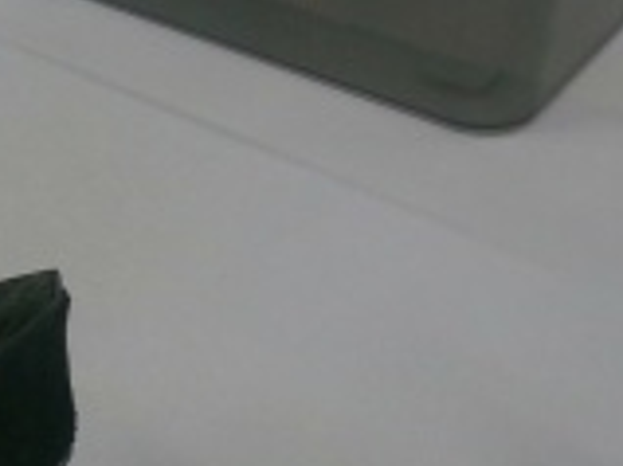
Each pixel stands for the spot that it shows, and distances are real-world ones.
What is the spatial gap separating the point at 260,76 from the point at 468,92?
0.076 metres

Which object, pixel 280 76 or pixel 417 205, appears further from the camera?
pixel 280 76

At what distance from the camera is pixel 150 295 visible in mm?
217

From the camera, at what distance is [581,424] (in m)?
0.181

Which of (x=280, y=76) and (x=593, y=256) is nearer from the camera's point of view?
(x=593, y=256)

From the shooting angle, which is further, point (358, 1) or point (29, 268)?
point (358, 1)

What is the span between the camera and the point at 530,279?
0.216 metres

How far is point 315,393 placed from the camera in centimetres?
19.1

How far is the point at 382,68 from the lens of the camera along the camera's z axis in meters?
0.270

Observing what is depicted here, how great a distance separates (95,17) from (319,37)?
102mm

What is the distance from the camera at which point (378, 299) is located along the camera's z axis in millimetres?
213

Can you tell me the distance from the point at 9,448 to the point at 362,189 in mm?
177

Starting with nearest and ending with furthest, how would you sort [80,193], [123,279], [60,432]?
[60,432] < [123,279] < [80,193]

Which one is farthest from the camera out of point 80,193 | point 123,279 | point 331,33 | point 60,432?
point 331,33

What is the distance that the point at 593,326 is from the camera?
0.203 meters

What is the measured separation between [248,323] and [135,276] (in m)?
0.035

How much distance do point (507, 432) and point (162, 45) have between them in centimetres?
19.8

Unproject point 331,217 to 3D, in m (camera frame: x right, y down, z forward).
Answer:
(0.006, -0.004, 0.237)

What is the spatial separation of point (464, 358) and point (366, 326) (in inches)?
0.97

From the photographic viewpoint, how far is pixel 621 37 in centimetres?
31.0

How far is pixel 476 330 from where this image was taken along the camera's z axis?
0.668 ft

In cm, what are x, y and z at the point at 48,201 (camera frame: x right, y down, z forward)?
(-7.5, -0.9, 24.6)

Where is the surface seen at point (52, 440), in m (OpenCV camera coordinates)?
(-0.026, 0.021, 0.086)
